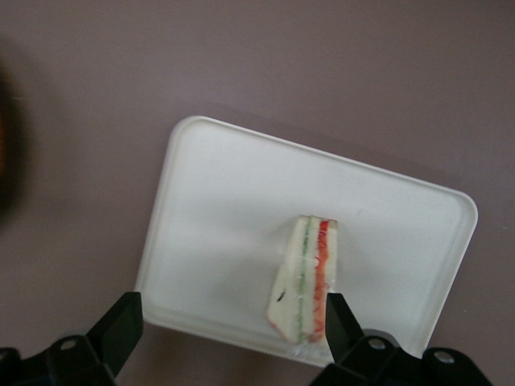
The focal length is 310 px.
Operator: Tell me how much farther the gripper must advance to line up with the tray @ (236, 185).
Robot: 22.0 cm.
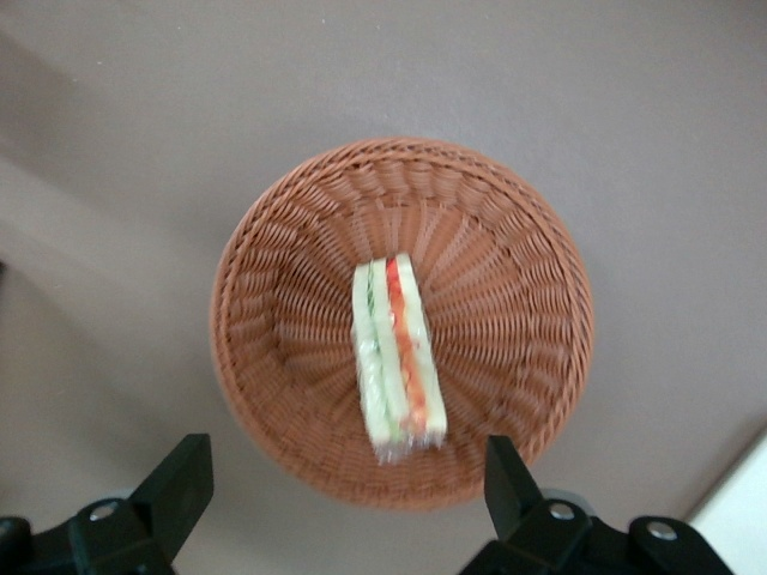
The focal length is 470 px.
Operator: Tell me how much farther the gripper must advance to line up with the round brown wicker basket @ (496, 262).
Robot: 22.6 cm.
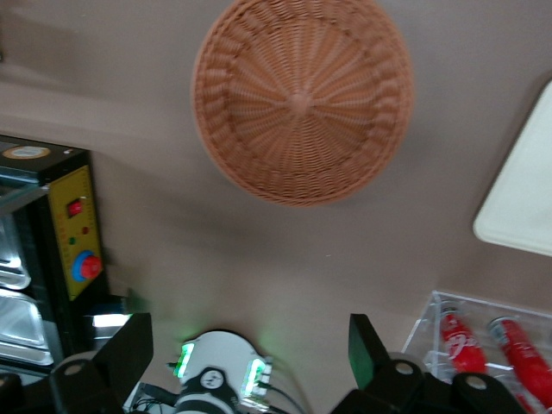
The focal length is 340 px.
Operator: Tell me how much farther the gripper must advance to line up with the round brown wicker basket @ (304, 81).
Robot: 34.6 cm.
